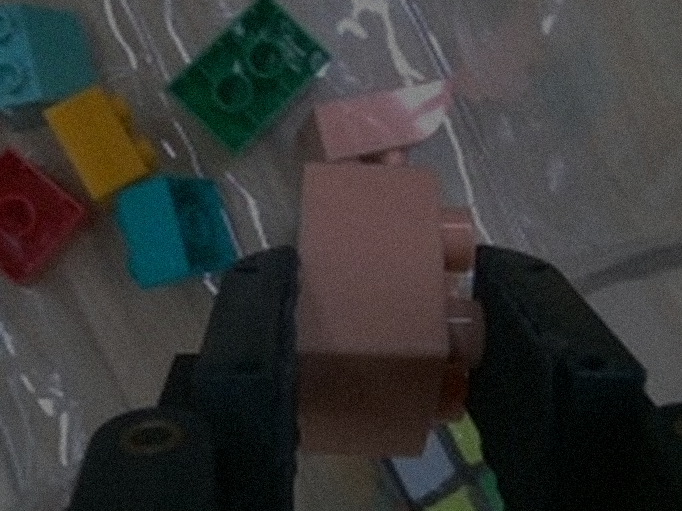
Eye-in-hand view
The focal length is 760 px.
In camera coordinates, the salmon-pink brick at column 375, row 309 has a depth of 10 centimeters.
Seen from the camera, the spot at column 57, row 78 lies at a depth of 24 centimeters.
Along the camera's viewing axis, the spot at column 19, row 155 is 23 centimeters out.
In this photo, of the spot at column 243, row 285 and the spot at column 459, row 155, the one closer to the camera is the spot at column 243, row 285.
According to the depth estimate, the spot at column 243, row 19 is 25 centimeters from the camera.
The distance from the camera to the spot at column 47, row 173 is 26 centimeters.
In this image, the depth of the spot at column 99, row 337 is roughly 26 centimeters.
